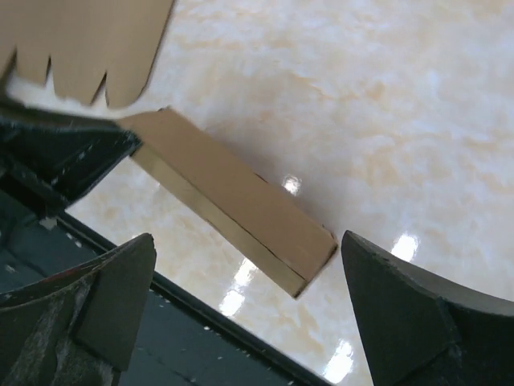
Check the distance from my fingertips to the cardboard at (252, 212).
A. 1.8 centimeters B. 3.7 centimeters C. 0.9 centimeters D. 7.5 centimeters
D

